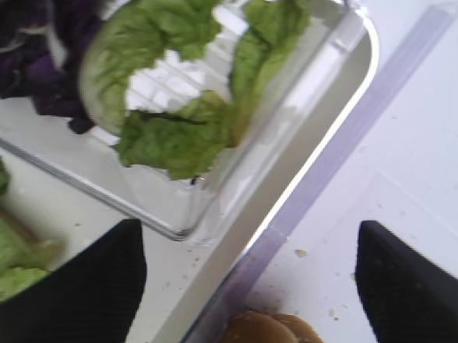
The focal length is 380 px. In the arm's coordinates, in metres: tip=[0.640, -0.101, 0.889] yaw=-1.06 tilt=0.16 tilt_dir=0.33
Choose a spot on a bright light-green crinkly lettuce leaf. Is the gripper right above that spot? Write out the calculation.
Bright light-green crinkly lettuce leaf: at (16, 280)
Where the gripper would land: (246, 187)
Error right in the picture ~ -0.117 m
Error up in the picture ~ -0.054 m
Picture right, in the arm's axes = (cos(yaw), sin(yaw)) = (cos(-1.06), sin(-1.06)) = (0.489, -0.872)
Picture up, in the arm's axes = (-sin(yaw), cos(yaw)) = (0.872, 0.489)
Move = error right * picture right + error up * picture up = -0.117 * (0.489, -0.872) + (-0.054) * (0.872, 0.489) = (-0.104, 0.076) m
New position = tip + move = (0.640, -0.101) + (-0.104, 0.076) = (0.536, -0.025) m
Distance to move = sqrt((-0.104)**2 + 0.076**2) = 0.129 m
Lined up (within 0.02 m)? 0.129 >= 0.02, so no
